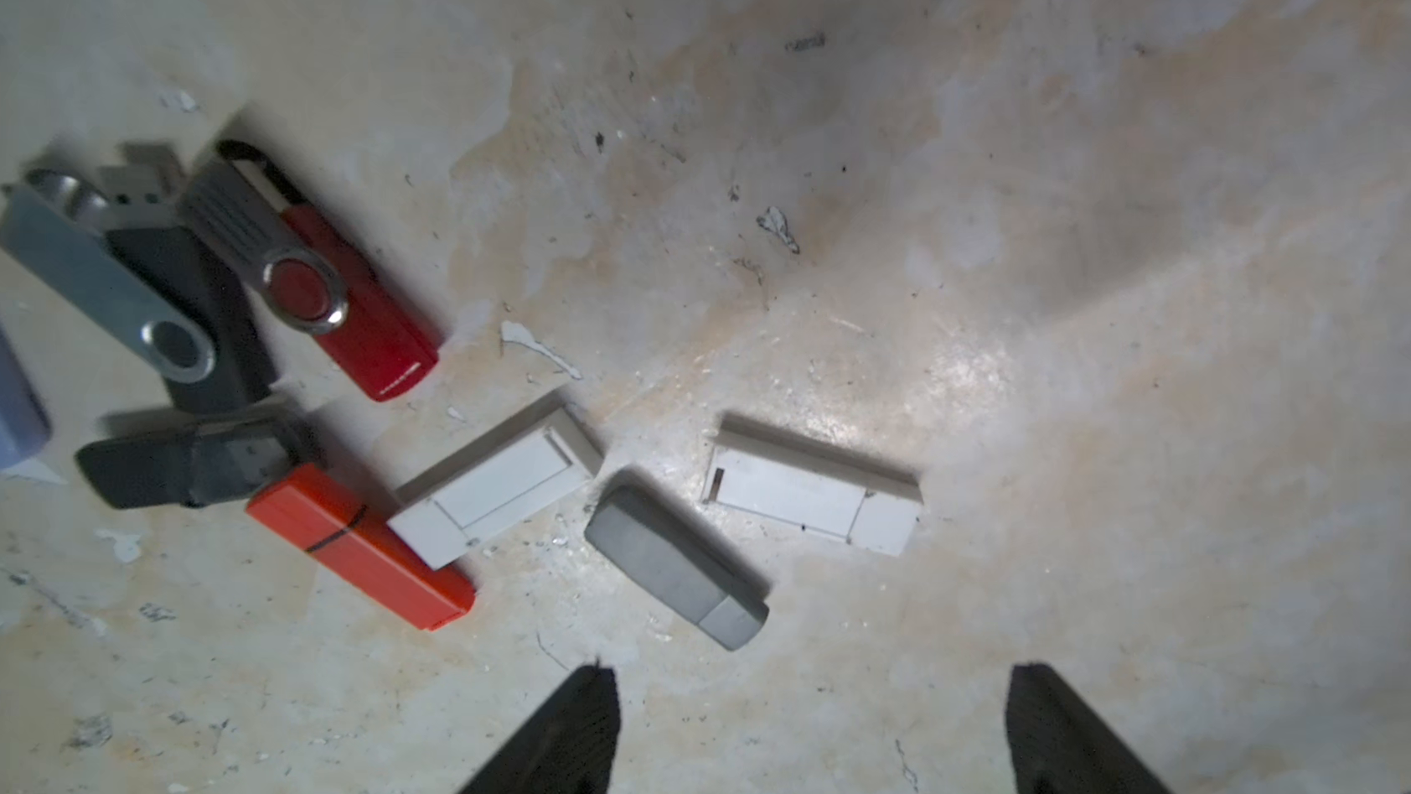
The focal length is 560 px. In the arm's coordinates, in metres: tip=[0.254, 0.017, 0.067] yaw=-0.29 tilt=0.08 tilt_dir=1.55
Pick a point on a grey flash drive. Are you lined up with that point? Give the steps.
Grey flash drive: pixel (674, 556)
Spot straight below the gripper: (793, 506)
Gap right in the image ~ -0.032 m
Gap up in the image ~ -0.015 m
Image right, in the arm's axes = (cos(yaw), sin(yaw)) = (cos(-0.29), sin(-0.29)) = (0.958, -0.286)
Image up, in the arm's axes = (-sin(yaw), cos(yaw)) = (0.286, 0.958)
Move = gap right * image right + gap up * image up = -0.032 * (0.958, -0.286) + (-0.015) * (0.286, 0.958) = (-0.035, -0.005) m
Target = tip + move = (0.254, 0.017) + (-0.035, -0.005) = (0.219, 0.012) m
Distance to move = sqrt((-0.035)**2 + (-0.005)**2) = 0.035 m
Lined up (within 0.02 m)? 0.035 >= 0.02, so no
